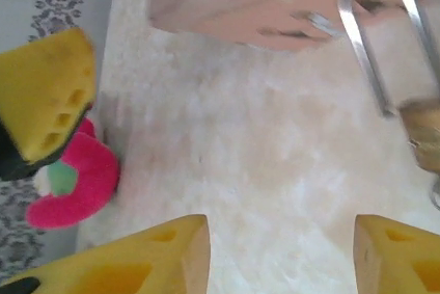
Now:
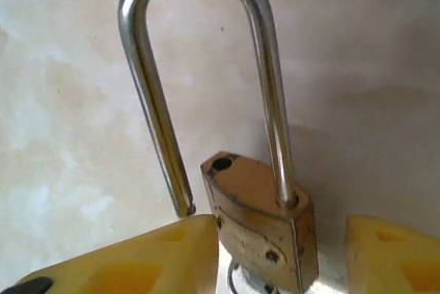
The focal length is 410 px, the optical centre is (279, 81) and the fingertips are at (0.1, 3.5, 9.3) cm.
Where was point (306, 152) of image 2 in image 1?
out of view
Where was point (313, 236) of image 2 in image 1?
out of view
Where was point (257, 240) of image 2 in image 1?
[435, 136]
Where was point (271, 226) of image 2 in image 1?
[438, 116]
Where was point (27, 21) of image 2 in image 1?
[285, 78]
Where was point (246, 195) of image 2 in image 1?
[421, 110]
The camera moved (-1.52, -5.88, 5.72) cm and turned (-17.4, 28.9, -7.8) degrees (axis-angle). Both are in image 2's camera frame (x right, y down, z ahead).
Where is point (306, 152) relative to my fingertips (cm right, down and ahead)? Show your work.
Match in image 1: out of view, so can't triangulate
Depth by eye: about 10.9 cm
Right of the camera = (x - centre x) * depth / focal length = (306 - 279) * 10.9 / 410 = 0.7 cm
Down from the camera = (y - centre y) * depth / focal length = (152 - 81) * 10.9 / 410 = 1.9 cm
Offset = (right, down, depth) - fingertips = (0.7, 1.9, 10.9) - (0.1, 3.5, 9.3) = (0.6, -1.6, 1.6) cm
Is that point where the fingertips would close? no
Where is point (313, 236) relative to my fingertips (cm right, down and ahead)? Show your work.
Match in image 1: out of view, so can't triangulate
Depth by eye: about 9.2 cm
Right of the camera = (x - centre x) * depth / focal length = (313 - 279) * 9.2 / 410 = 0.8 cm
Down from the camera = (y - centre y) * depth / focal length = (236 - 81) * 9.2 / 410 = 3.5 cm
Offset = (right, down, depth) - fingertips = (0.8, 3.5, 9.2) - (0.1, 3.5, 9.3) = (0.7, 0.0, -0.1) cm
Is that point where the fingertips would close? yes
